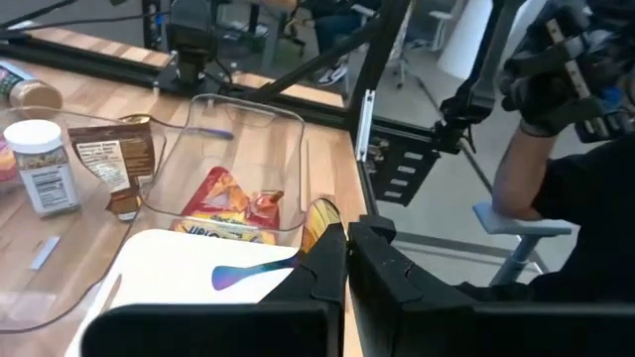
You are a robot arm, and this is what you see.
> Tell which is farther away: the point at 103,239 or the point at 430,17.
the point at 430,17
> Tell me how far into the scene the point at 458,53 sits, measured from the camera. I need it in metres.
roughly 3.75 metres
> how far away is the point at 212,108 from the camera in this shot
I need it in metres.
roughly 0.66 metres
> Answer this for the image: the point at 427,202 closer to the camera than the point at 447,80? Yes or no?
yes
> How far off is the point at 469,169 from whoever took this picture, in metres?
roughly 2.67 metres
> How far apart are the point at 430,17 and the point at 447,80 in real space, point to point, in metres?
roughly 0.94 metres
